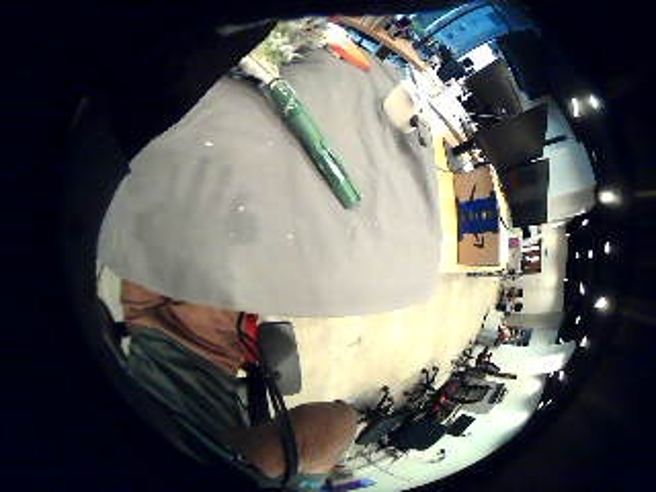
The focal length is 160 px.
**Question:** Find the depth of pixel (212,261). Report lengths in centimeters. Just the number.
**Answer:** 15.1

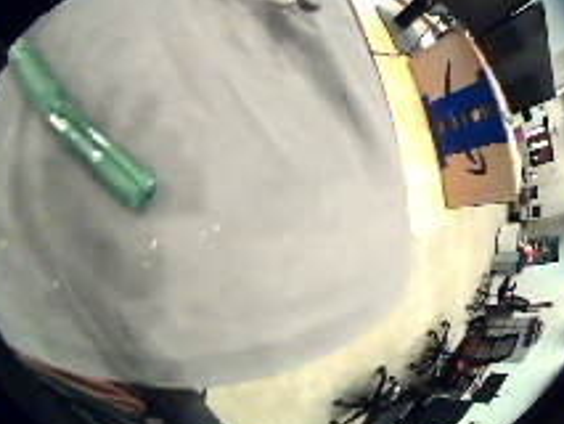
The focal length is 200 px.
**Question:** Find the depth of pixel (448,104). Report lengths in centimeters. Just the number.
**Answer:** 33.8

